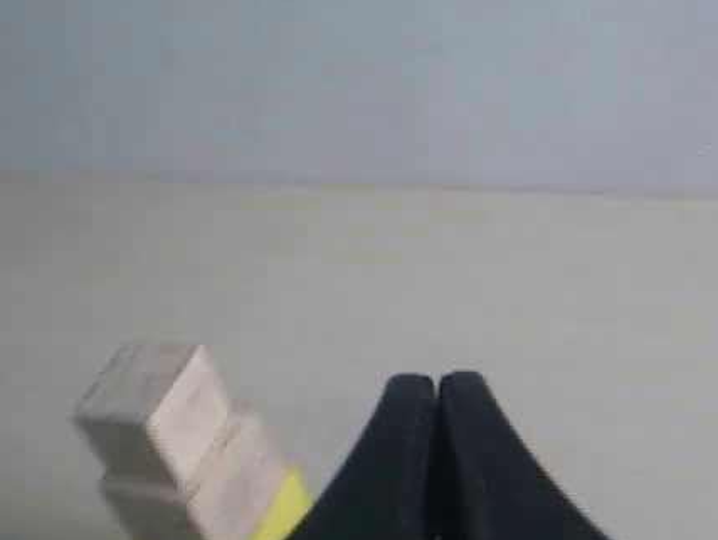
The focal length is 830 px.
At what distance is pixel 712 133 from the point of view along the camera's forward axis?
643 mm

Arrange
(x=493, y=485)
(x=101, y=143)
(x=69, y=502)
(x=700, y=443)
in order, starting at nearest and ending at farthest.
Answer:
1. (x=493, y=485)
2. (x=700, y=443)
3. (x=69, y=502)
4. (x=101, y=143)

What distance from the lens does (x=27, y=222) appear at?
36.78 inches

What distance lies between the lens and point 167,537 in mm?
381

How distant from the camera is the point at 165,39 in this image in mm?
804

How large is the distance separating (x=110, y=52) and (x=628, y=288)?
0.557m

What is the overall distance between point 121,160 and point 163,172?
0.054m

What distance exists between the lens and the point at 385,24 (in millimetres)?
693

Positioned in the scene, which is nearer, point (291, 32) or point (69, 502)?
point (69, 502)

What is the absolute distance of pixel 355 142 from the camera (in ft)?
2.620

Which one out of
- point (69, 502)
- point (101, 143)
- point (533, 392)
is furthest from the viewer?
point (101, 143)

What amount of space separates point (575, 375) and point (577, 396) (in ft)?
0.057

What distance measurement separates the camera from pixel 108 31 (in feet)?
2.714

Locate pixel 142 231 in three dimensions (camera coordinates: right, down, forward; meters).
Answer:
(-0.219, -0.040, 0.866)

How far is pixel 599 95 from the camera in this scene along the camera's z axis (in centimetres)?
65.9

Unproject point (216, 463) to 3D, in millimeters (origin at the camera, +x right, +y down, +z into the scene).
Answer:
(-59, 81, 364)

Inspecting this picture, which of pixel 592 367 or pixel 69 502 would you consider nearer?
pixel 592 367

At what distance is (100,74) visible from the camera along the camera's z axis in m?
0.874

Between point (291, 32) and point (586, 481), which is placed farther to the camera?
point (291, 32)

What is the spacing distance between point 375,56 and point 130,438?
1.518ft

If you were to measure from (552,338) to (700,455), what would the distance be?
136mm

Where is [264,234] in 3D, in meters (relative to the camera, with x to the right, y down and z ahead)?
(-0.090, -0.034, 0.807)

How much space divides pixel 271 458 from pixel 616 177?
0.442m
